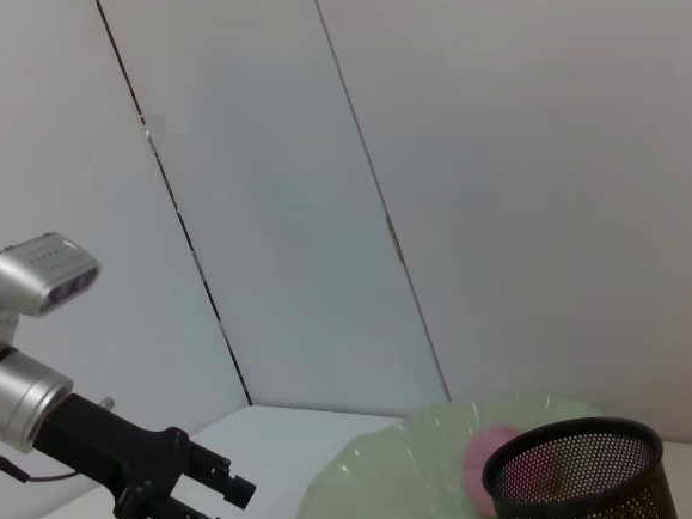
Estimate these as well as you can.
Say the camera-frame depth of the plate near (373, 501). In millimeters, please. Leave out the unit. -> 556
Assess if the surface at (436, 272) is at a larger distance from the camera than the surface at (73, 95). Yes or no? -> No
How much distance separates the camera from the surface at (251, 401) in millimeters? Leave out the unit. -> 1028
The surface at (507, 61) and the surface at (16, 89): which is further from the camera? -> surface at (16, 89)
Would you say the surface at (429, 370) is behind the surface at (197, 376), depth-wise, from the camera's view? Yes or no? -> No
